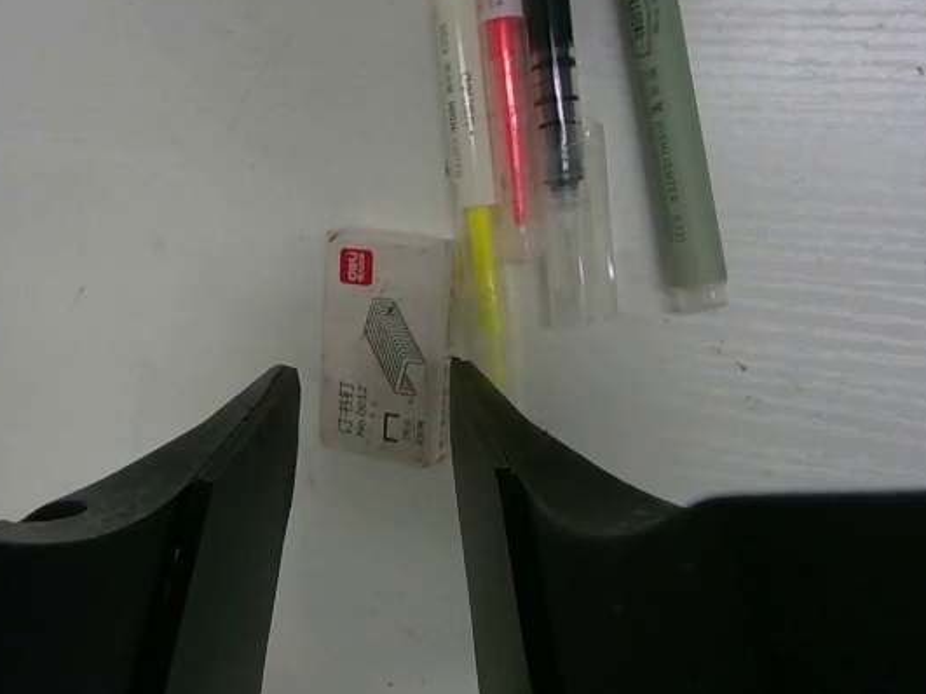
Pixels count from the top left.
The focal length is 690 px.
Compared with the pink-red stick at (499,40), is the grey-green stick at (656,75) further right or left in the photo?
right
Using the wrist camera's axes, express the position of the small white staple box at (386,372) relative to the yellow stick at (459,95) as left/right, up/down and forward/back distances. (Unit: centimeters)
left by 1.7 cm, down by 6.4 cm, forward by 0.5 cm
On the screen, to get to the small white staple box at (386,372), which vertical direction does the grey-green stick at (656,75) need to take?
down
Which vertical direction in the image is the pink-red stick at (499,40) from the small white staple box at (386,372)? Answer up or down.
up
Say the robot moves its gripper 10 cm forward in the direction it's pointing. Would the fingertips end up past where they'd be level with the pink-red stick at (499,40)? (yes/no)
yes
